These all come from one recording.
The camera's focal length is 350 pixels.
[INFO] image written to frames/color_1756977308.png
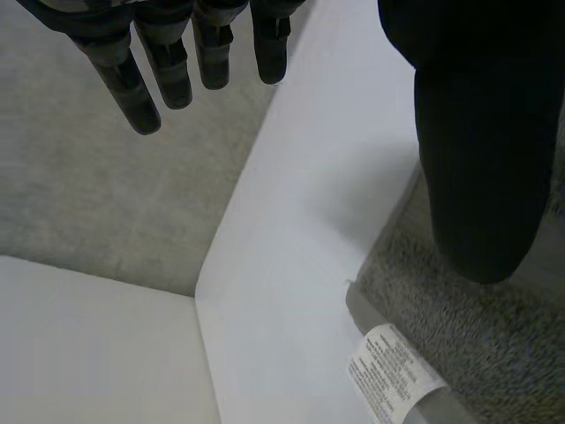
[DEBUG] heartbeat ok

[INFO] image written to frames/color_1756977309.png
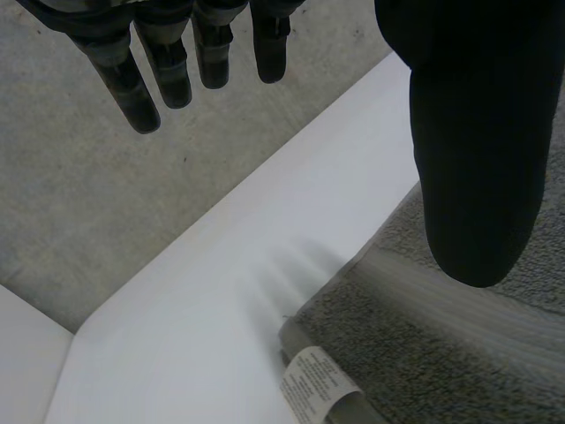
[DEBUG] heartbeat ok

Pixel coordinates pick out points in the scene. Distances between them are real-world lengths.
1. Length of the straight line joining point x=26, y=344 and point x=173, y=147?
Close to 14.8 inches.
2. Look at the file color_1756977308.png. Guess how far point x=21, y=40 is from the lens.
17.9 inches, roughly.
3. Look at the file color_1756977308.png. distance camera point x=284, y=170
17.7 inches, roughly.
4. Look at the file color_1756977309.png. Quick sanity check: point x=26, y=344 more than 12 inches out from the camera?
yes
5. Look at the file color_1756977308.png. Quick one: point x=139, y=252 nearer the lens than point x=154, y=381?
no
